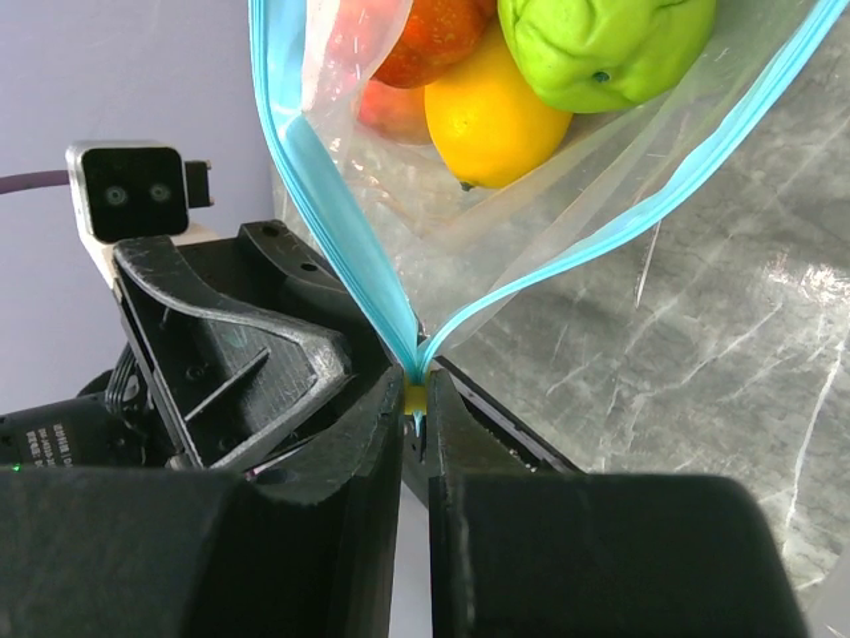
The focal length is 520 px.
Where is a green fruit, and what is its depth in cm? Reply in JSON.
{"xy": [594, 56], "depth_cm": 15.2}
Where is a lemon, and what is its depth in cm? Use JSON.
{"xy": [494, 132], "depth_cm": 20.8}
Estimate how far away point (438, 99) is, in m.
0.21
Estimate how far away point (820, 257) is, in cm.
17.5
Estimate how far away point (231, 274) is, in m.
0.21
